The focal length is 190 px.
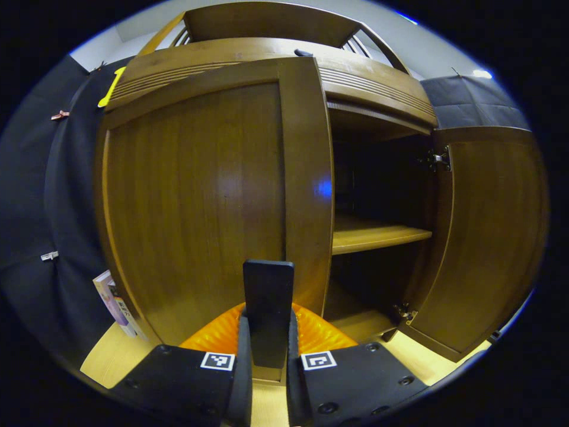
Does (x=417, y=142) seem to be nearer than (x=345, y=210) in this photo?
Yes

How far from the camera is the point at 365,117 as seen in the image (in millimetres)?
236

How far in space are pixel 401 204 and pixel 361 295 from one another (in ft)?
1.065

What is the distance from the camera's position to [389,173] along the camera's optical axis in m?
0.392

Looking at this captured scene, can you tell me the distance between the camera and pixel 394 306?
0.348 meters

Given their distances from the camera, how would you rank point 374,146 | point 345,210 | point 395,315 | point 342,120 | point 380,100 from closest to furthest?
point 380,100 → point 342,120 → point 395,315 → point 374,146 → point 345,210

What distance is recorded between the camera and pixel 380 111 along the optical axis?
0.723ft

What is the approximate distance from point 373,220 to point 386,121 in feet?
0.786

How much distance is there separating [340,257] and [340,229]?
35.3 cm

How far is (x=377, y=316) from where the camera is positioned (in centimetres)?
37.3

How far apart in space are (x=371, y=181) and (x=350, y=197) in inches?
4.45

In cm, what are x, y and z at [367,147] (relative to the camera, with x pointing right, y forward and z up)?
(23.3, 46.3, 20.7)

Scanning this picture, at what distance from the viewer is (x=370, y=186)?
1.565 ft

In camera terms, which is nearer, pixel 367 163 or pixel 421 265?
pixel 421 265

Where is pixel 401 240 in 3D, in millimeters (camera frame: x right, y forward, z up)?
(184, 253, -46)

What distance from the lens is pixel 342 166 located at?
21.92 inches

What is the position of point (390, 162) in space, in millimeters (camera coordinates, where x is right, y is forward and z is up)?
(250, 381, 135)

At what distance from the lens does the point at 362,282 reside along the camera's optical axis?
0.506 metres

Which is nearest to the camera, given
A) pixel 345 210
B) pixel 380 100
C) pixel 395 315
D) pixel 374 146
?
pixel 380 100

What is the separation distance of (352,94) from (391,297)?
18.75 inches

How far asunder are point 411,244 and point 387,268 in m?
0.109

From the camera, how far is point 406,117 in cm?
22.5

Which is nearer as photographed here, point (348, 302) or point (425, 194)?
point (425, 194)
